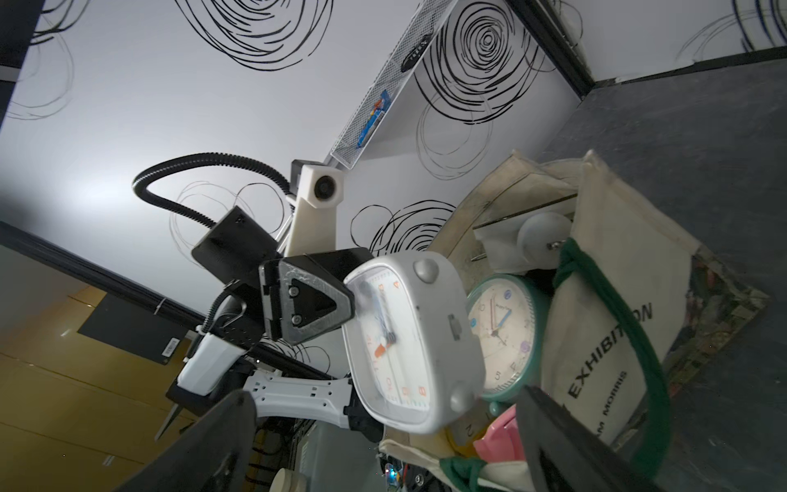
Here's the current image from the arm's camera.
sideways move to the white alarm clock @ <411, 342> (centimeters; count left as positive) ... -1.2
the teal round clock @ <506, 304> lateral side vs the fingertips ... right
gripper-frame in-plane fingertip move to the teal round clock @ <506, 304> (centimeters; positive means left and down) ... -12.9, 9.8
